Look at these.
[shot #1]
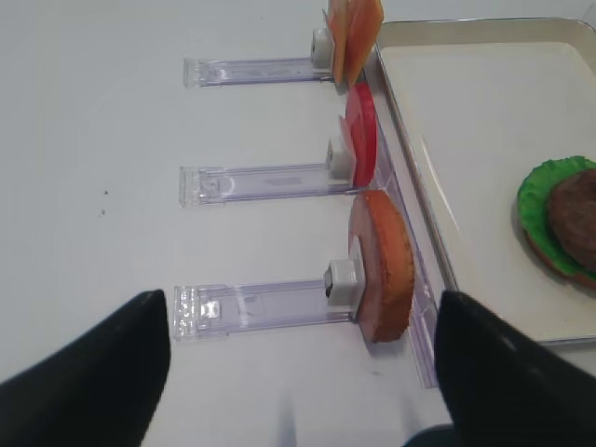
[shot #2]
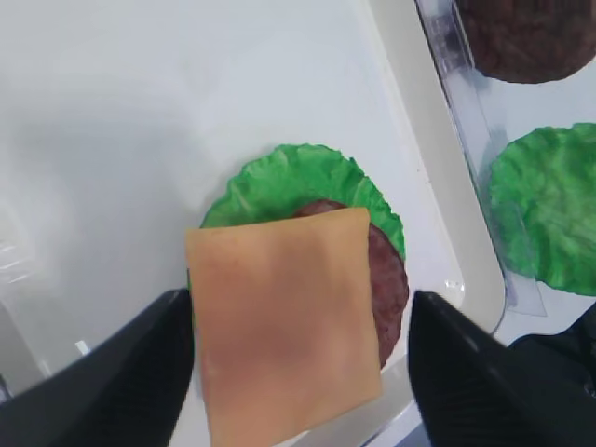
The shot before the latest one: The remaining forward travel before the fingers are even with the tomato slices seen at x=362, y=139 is 23.4 centimetres.
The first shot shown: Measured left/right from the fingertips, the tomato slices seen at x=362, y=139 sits 4.9 centimetres to the right.
